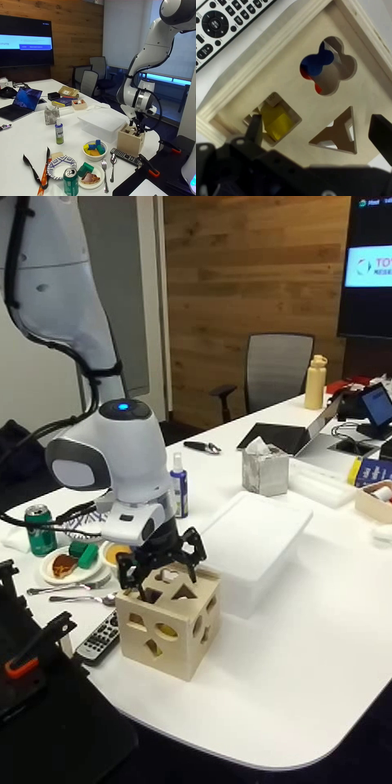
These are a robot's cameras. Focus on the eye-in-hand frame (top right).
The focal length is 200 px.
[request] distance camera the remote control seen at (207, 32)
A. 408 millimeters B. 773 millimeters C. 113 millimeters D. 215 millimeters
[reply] D
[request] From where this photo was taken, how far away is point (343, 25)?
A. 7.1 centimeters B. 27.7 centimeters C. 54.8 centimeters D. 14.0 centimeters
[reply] D
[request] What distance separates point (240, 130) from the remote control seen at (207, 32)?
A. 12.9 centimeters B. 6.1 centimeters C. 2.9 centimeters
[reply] A
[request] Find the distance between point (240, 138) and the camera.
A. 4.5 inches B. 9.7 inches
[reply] A
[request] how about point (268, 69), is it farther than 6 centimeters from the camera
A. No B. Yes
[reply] B
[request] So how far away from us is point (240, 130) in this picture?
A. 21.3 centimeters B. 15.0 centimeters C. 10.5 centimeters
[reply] B
